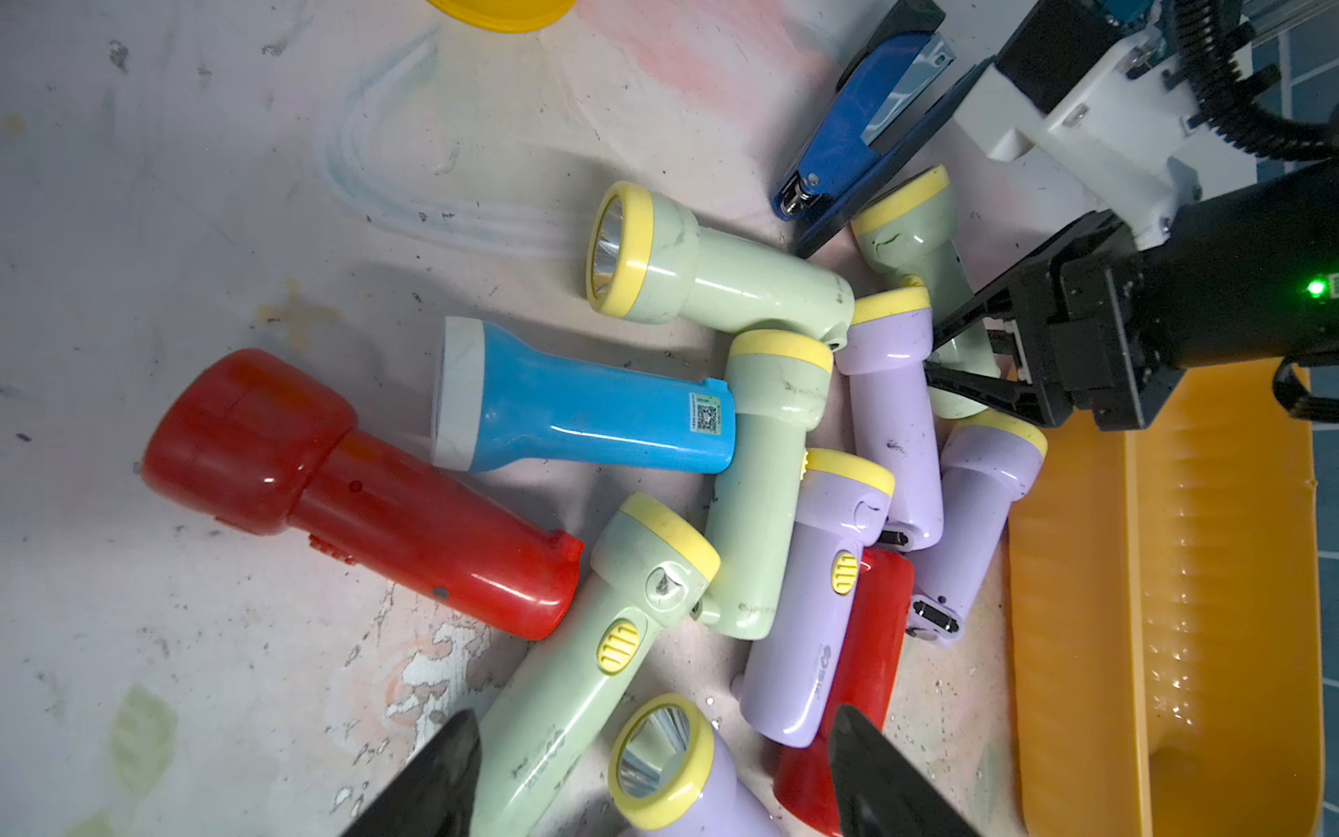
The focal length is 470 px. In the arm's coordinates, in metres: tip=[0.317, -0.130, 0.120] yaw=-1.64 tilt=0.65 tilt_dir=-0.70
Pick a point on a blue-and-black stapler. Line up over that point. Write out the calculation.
Blue-and-black stapler: at (855, 123)
Spot straight below the gripper: (564, 607)
Offset right in the image ≈ 0.143 m
Offset up in the image ≈ 0.203 m
Image right, in the arm's axes = (cos(yaw), sin(yaw)) = (cos(-1.64), sin(-1.64)) = (-0.069, -0.998)
Image up, in the arm's axes = (-sin(yaw), cos(yaw)) = (0.998, -0.069)
Move = offset right × image right + offset up × image up = 0.143 × (-0.069, -0.998) + 0.203 × (0.998, -0.069) = (0.193, -0.157) m
New position = tip + move = (0.317, -0.130) + (0.193, -0.157) = (0.510, -0.287) m
Distance to move = √(0.193² + (-0.157)²) = 0.249 m
Lined up to begin with (within 0.02 m)? 0.249 ≥ 0.02, so no
